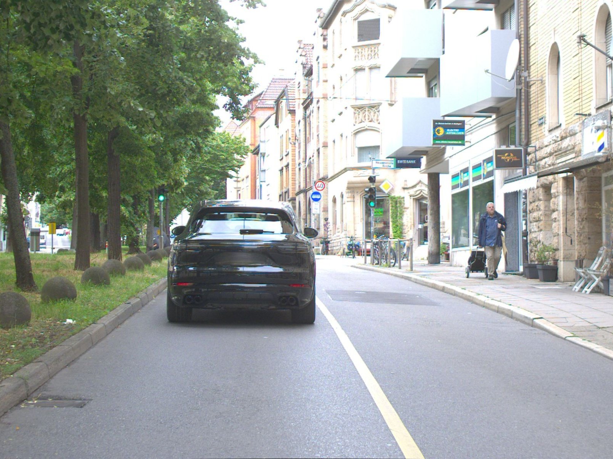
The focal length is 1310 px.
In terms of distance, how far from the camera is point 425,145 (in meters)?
43.0

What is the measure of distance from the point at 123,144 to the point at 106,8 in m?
18.1

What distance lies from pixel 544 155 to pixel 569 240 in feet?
10.2

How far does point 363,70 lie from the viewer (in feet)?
240

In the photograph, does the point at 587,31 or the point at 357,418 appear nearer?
the point at 357,418

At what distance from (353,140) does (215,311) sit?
59.9m

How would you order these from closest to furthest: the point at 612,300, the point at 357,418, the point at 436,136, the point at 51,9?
the point at 357,418, the point at 51,9, the point at 612,300, the point at 436,136

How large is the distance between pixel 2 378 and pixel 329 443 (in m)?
2.98

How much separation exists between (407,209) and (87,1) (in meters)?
59.2

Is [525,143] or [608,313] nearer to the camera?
[608,313]

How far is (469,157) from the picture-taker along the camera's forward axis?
40.7m

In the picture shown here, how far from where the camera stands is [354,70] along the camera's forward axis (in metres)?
75.6

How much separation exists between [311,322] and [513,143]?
18594mm

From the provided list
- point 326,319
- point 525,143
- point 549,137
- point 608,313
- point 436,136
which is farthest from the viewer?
point 436,136

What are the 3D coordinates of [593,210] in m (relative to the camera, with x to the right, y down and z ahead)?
(5.72, -0.39, 26.18)

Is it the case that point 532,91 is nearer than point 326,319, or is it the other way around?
point 326,319

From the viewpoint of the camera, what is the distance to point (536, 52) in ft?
103

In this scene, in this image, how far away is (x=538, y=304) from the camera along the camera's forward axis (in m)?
21.8

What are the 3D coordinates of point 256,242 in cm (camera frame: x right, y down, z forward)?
(-61, 16, 1633)

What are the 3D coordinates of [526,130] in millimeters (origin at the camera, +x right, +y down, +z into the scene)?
(5607, -2518, 33465)

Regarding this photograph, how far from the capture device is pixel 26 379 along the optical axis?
10.5 metres

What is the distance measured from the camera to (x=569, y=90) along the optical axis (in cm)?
2944

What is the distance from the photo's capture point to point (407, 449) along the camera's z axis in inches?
340
